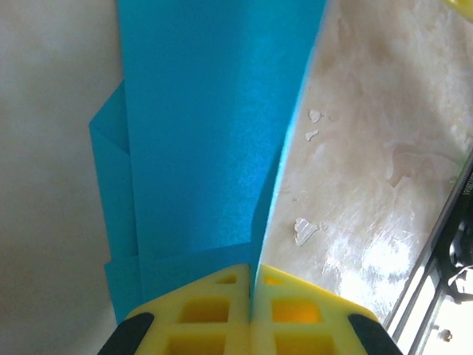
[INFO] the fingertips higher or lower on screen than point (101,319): higher
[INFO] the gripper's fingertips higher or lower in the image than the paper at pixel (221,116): lower
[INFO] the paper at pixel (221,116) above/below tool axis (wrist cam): 3.6 centimeters up
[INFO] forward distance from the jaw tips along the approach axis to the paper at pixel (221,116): 4.7 centimeters
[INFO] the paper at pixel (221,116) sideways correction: 1.1 centimeters left
